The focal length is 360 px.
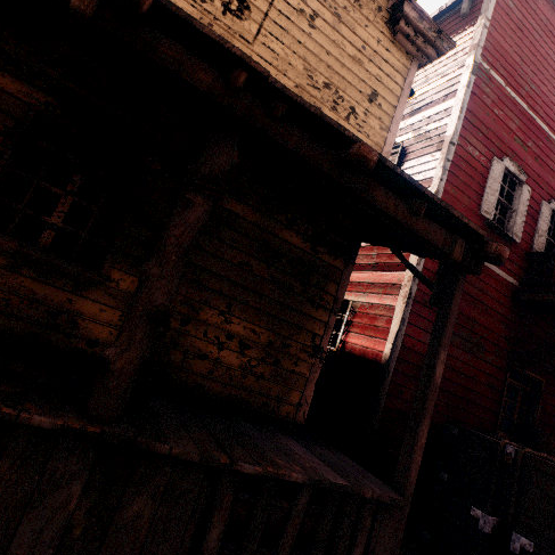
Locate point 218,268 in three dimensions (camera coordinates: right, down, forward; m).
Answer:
(-0.80, -0.13, 4.82)

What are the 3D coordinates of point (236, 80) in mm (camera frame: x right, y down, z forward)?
(-306, -1460, 2583)

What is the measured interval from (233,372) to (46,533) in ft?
9.14

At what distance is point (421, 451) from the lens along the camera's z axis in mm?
4014

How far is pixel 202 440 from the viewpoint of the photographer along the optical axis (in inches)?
120

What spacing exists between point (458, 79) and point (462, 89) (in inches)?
16.5

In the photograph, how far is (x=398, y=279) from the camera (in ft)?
22.9

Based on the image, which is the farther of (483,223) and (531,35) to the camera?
(531,35)

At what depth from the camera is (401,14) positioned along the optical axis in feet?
20.0

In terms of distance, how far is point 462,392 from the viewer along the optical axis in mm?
7438

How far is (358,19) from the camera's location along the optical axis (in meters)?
5.93

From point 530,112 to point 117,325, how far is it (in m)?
10.0

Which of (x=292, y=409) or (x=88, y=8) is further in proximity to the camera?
(x=292, y=409)

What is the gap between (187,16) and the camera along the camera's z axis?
7.51ft

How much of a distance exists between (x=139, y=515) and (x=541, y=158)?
10.6 m

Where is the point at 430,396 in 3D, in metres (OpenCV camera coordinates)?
(1.62, 1.25, 4.08)

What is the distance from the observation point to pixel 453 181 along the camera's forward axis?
7282mm

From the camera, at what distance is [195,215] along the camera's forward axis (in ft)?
9.10

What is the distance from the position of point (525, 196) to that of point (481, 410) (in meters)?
4.81

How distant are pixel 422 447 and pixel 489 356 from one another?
4788mm

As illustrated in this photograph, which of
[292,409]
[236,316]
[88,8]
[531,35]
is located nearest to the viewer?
[88,8]

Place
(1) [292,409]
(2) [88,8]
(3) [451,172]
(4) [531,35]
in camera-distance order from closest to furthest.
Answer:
(2) [88,8]
(1) [292,409]
(3) [451,172]
(4) [531,35]

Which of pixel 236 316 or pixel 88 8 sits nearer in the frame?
pixel 88 8
